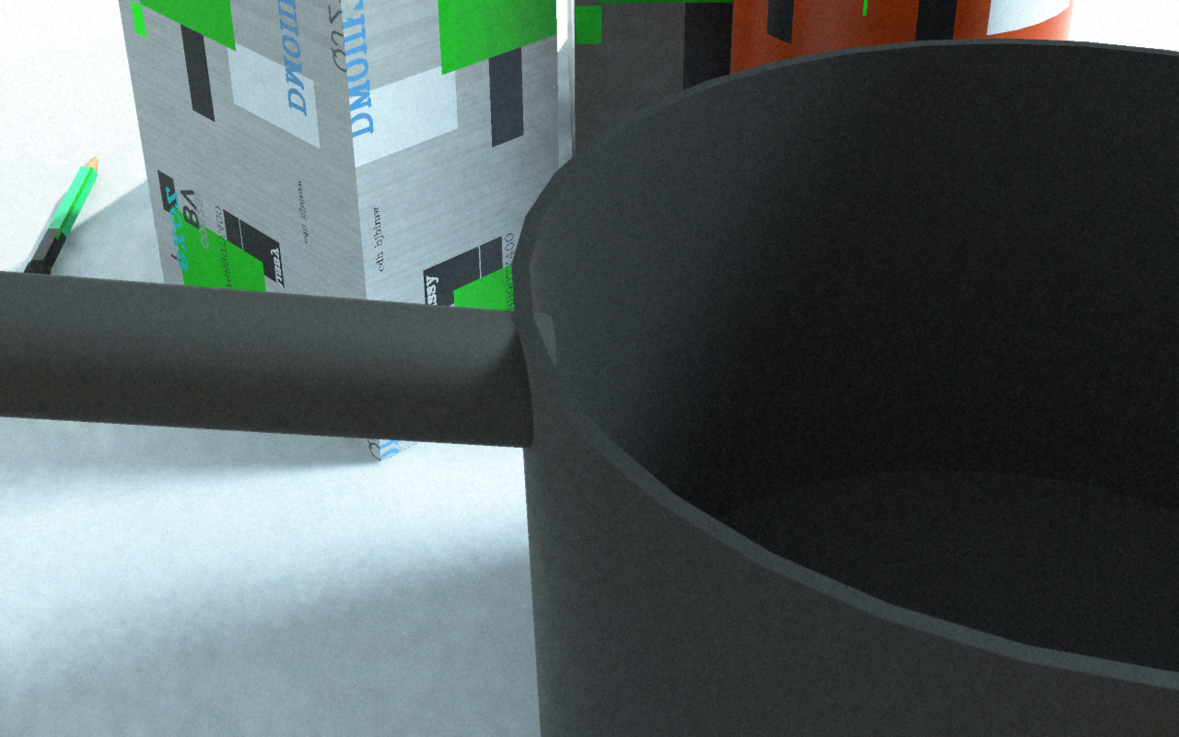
Q: Q: distance between the spot at pixel 322,115 and the pencil at 64,219? (Unit: centimetres) Just the number.
A: 17.5
Q: Q: distance between the spot at pixel 773,3 and the spot at pixel 406,79? (Unit: centimetres) Just the number.
A: 9.9
Q: Q: distance between the spot at pixel 1130,181 and the spot at pixel 727,327? (Unit: centimetres) Just the number.
A: 9.4
Q: Q: distance between the spot at pixel 379,239 and the spot at pixel 1116,331? (Unit: centimetres) Just the number.
A: 17.3
Q: distance camera the spot at pixel 406,79
(Unit: centimetres) Just the number.
A: 37.9
Q: Am I right that the spot at pixel 773,3 is closer to the camera than the pencil at 64,219, or not?
A: yes
Q: Give the depth of the spot at pixel 727,327 relative to the camera. (Unit: centimetres) Just the number.
A: 37.2
Q: How far from the camera would you say the spot at pixel 1116,331 is? (Unit: centimetres) Just the number.
A: 38.6
